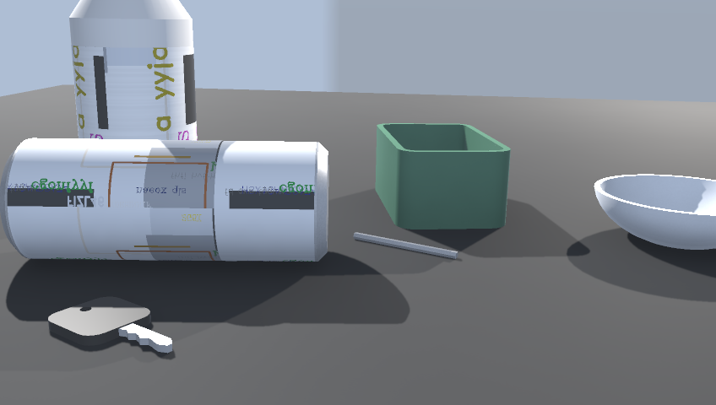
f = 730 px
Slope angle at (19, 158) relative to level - 36°
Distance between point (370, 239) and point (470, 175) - 6 centimeters
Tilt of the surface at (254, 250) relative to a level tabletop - 53°
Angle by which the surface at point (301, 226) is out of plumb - 8°
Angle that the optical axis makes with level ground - 15°
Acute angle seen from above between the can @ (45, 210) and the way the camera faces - 89°
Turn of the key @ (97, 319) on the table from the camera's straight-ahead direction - 55°
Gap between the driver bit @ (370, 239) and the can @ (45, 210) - 2 centimeters
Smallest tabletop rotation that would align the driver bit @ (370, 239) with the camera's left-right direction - 31°
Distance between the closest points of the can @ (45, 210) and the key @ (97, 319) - 3 centimeters
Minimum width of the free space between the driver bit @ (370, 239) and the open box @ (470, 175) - 3 centimeters
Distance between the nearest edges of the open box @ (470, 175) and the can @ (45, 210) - 5 centimeters
